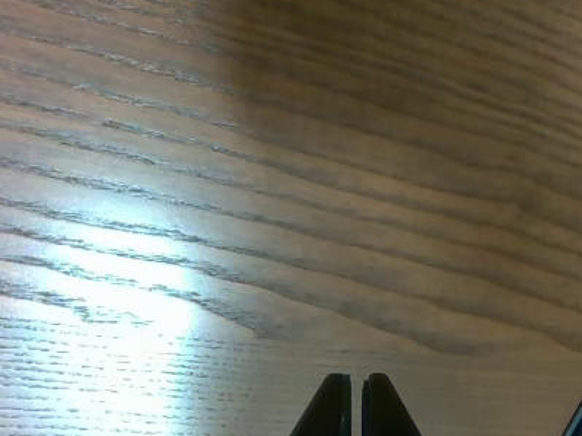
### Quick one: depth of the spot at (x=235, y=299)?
about 17.8 centimetres

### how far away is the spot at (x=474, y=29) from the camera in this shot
about 15.5 centimetres

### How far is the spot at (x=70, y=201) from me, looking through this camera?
about 16.0 centimetres

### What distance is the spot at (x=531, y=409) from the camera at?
about 21.6 centimetres

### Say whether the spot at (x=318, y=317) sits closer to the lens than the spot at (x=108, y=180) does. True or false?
false

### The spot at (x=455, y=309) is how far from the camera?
about 19.1 centimetres

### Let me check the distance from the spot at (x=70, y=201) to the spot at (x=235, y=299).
about 6.3 centimetres

